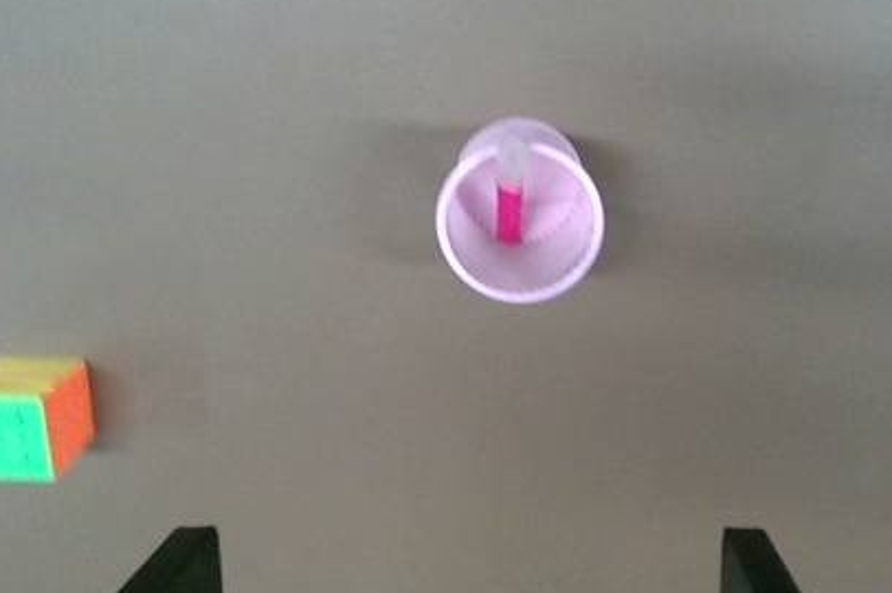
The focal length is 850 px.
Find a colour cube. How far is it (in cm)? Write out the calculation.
Location: (18, 418)
Endpoints: (21, 356), (21, 482)
Size in pixels = 482 - 356 = 126 px
Physical size: about 8.5 cm
Depth = focal length * physical size / size in pixels = 850 * 8.5 / 126 = 57.3 cm
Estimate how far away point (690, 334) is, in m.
0.589
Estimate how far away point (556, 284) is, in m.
0.474
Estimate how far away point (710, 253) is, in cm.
57.1
